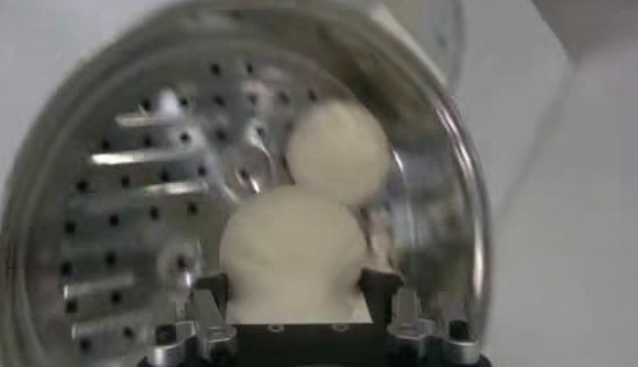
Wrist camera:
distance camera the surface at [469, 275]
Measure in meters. 0.329 m
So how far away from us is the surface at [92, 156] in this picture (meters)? 0.256 m
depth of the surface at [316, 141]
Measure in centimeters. 30.8 cm
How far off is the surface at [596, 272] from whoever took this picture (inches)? 19.8 in
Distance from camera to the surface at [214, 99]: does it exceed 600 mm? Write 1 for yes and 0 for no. 0
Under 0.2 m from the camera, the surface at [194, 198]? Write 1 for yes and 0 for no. 0
